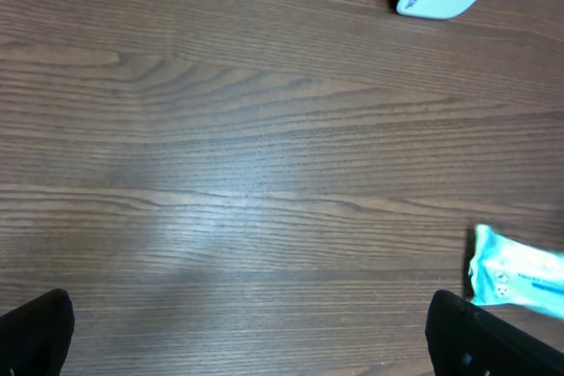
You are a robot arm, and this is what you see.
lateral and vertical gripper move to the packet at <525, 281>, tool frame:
30 centimeters right, then 18 centimeters down
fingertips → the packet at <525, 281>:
41 centimeters
